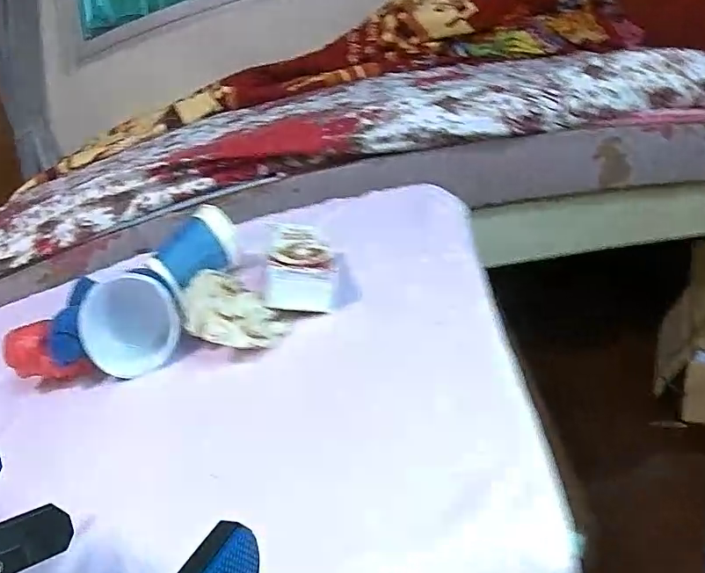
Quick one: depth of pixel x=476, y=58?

53.8 in

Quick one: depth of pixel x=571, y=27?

50.3 in

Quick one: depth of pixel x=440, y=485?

9.1 in

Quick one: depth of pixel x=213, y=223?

20.3 in

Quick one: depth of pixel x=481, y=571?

7.4 in

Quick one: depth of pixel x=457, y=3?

53.7 in

